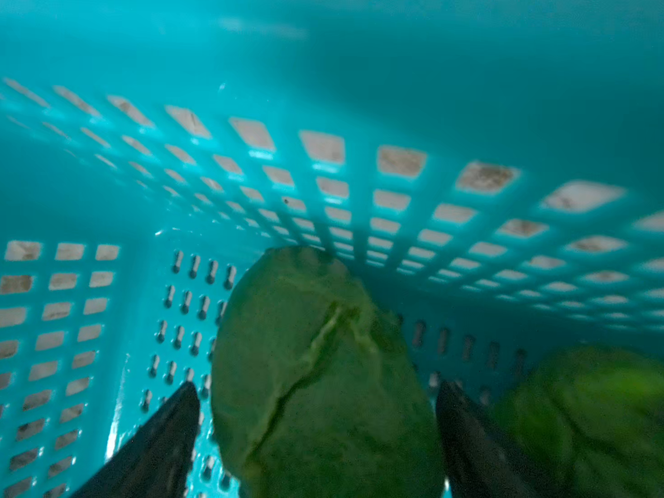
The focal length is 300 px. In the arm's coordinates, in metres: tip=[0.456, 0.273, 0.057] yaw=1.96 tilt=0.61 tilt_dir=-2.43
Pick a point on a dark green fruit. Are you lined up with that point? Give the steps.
Dark green fruit: at (323, 368)
Going straight down, the gripper lands at: (315, 397)
Offset right in the image ≈ 0.005 m
Offset up in the image ≈ 0.013 m
Image right, in the arm's axes = (cos(yaw), sin(yaw)) = (cos(1.96), sin(1.96)) = (-0.379, 0.925)
Image up, in the arm's axes = (-sin(yaw), cos(yaw)) = (-0.925, -0.379)
Move = offset right × image right + offset up × image up = 0.005 × (-0.379, 0.925) + 0.013 × (-0.925, -0.379) = (-0.014, 0.000) m
Target = tip + move = (0.456, 0.273) + (-0.014, 0.000) = (0.442, 0.273) m
Distance to move = √((-0.014)² + 0.000²) = 0.014 m
Lined up (within 0.02 m)? 0.014 < 0.02, so yes
